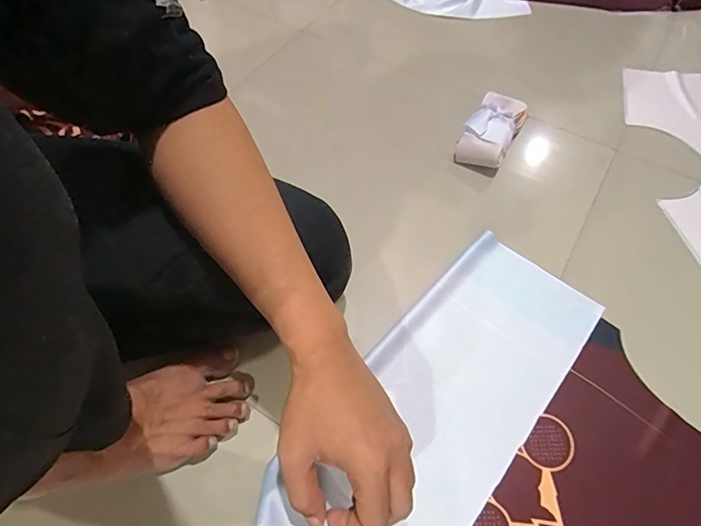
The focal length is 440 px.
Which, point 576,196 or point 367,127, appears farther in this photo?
point 367,127

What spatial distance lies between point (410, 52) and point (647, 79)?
0.411 metres

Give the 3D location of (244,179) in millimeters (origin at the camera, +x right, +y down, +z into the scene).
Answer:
(-84, -67, 358)

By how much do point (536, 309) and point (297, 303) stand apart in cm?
32.5

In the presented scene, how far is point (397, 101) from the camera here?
71.8 cm

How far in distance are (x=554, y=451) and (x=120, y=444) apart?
423 mm

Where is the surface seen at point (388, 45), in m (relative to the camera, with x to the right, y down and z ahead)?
(0.071, -0.399, 0.805)

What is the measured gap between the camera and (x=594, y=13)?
85.6cm

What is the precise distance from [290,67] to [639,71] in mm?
619

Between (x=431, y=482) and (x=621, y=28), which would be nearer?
(x=431, y=482)

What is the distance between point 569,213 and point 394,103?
1.065 ft

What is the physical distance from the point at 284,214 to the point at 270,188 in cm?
2.5

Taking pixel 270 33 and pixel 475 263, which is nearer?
pixel 475 263

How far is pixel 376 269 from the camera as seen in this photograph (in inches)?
23.15

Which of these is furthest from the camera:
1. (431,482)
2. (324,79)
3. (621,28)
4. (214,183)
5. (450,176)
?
(621,28)

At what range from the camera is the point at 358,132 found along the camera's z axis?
0.699 metres

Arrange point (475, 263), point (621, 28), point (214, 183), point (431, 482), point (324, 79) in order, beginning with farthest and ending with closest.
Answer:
point (621, 28) > point (324, 79) > point (475, 263) > point (431, 482) > point (214, 183)

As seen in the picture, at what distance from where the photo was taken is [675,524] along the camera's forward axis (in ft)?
1.290

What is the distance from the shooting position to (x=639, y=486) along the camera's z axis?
1.353 ft

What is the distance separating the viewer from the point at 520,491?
1.398 feet

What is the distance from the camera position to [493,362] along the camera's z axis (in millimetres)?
497

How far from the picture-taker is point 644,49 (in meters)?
0.813

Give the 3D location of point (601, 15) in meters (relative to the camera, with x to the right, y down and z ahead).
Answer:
(0.510, -0.503, 0.866)
